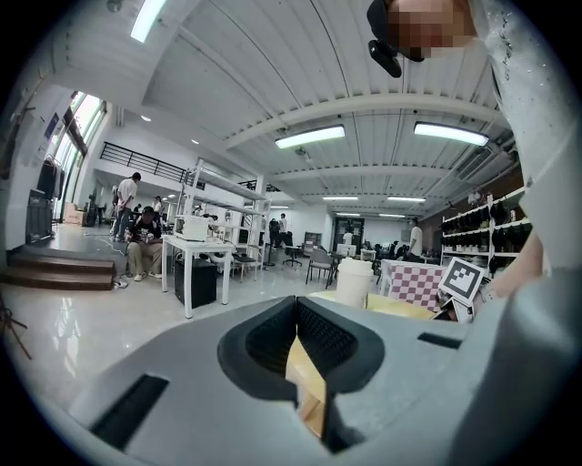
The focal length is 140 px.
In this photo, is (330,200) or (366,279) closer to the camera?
(366,279)

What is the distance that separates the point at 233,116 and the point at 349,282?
2871mm

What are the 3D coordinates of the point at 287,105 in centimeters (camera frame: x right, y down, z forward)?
(-7.5, -185.0, 162.0)

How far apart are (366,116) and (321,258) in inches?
99.95

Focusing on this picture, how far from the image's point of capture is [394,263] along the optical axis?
1.289 m

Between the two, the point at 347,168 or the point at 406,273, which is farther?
the point at 347,168

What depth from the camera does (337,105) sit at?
1.398m

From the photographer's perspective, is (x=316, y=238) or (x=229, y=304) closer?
(x=229, y=304)

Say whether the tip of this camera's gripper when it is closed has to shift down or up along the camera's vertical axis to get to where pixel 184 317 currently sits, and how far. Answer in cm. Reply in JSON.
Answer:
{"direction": "down", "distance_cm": 85.8}

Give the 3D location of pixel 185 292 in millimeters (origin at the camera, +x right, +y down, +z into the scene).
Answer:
(-1041, 607, 1059)

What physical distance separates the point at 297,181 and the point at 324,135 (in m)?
2.669

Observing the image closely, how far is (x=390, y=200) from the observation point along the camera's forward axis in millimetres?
4278

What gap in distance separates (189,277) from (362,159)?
3649mm

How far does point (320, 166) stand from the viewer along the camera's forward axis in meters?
3.338

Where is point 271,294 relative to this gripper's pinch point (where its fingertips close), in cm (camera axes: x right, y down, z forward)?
(-34.6, 96.8, 192.8)

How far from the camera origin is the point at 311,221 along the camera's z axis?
15.967 feet

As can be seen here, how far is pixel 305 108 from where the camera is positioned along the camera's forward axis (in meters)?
1.622

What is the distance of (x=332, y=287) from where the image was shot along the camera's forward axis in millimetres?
2646

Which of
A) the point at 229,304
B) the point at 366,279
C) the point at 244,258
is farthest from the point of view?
the point at 244,258

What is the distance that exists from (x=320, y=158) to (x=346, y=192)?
219.5 centimetres

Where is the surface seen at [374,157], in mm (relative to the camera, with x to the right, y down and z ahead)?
(1780, -1579, 2554)

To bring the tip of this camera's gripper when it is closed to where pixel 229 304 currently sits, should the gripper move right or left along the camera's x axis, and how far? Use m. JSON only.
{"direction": "left", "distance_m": 0.805}

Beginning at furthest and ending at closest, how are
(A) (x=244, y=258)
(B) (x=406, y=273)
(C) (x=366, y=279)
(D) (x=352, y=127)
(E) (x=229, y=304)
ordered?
1. (A) (x=244, y=258)
2. (D) (x=352, y=127)
3. (E) (x=229, y=304)
4. (B) (x=406, y=273)
5. (C) (x=366, y=279)

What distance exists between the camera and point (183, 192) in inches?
80.61

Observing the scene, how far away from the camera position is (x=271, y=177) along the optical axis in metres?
3.999

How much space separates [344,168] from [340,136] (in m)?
1.562

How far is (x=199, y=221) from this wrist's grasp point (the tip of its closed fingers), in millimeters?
1572
